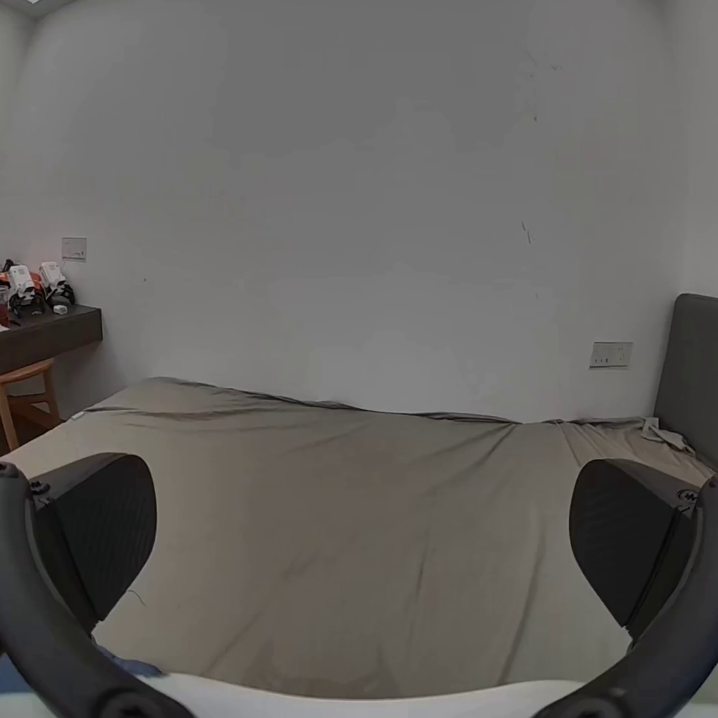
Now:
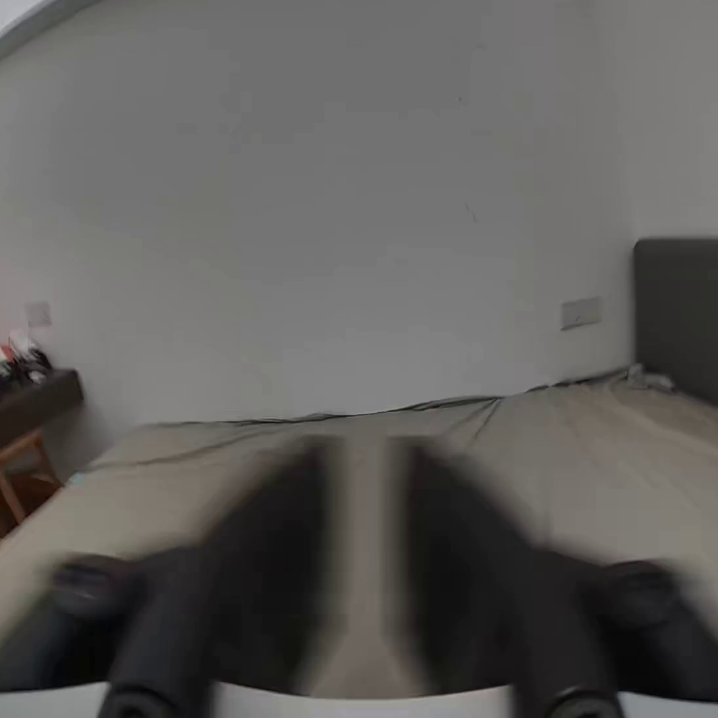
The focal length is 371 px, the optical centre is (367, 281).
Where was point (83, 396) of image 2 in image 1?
[102, 336]
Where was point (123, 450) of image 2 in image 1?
[131, 397]
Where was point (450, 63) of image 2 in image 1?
[531, 84]
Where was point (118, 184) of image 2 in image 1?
[181, 137]
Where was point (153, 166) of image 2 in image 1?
[220, 126]
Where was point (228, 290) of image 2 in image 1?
[271, 262]
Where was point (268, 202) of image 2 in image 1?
[328, 184]
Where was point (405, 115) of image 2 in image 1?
[478, 126]
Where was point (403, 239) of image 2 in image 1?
[454, 247]
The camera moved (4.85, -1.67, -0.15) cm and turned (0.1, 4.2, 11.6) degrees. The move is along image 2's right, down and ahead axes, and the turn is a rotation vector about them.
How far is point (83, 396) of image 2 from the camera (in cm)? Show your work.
In image 1: (102, 336)
Lens distortion: too large to triangulate
Estimated depth ≈ 122.5 cm
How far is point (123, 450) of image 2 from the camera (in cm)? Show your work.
In image 1: (131, 397)
Lens distortion: too large to triangulate
Estimated depth ≈ 105.6 cm
